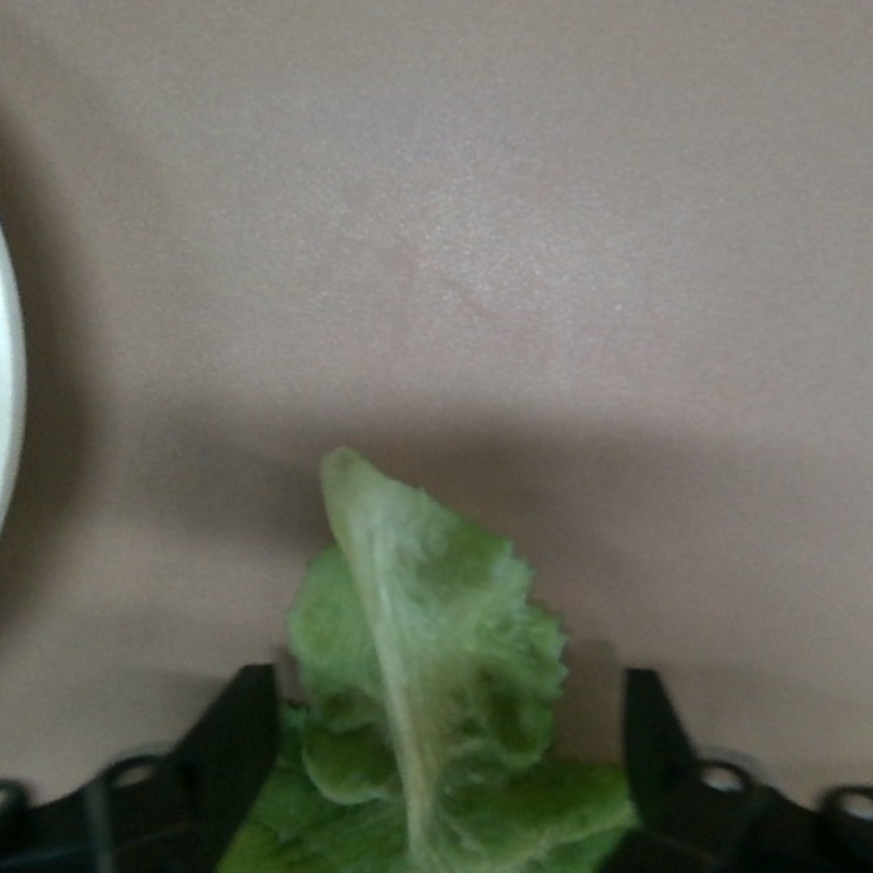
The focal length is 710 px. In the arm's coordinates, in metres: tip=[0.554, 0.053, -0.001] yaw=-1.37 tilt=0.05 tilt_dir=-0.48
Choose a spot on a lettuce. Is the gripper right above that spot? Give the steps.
Lettuce: pixel (426, 673)
Where the gripper would land: (456, 695)
Error right in the picture ≈ -0.006 m
Error up in the picture ≈ 0.012 m
Picture right, in the arm's axes = (cos(yaw), sin(yaw)) = (cos(-1.37), sin(-1.37)) = (0.199, -0.980)
Picture up, in the arm's axes = (-sin(yaw), cos(yaw)) = (0.980, 0.199)
Move = error right × picture right + error up × picture up = -0.006 × (0.199, -0.980) + 0.012 × (0.980, 0.199) = (0.011, 0.008) m
Goal = tip + move = (0.554, 0.053) + (0.011, 0.008) = (0.565, 0.061) m
Length of the move = √(0.011² + 0.008²) = 0.014 m
Lined up (within 0.02 m)? 0.014 < 0.02, so yes
